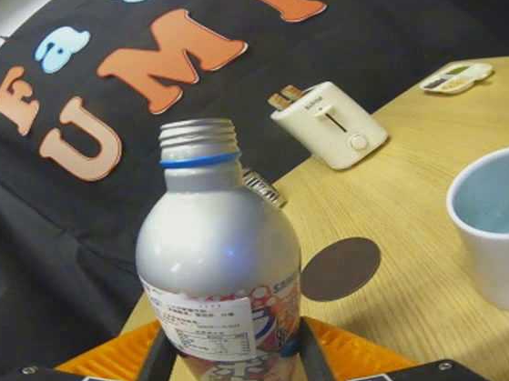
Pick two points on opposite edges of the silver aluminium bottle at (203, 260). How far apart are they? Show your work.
Real size ~ 6.0 cm
Edge pixels: (136, 260), (300, 260)
Apparent size = 300 - 136 = 164 px
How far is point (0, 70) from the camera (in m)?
0.766
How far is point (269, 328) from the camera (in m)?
0.104
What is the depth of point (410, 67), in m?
0.603
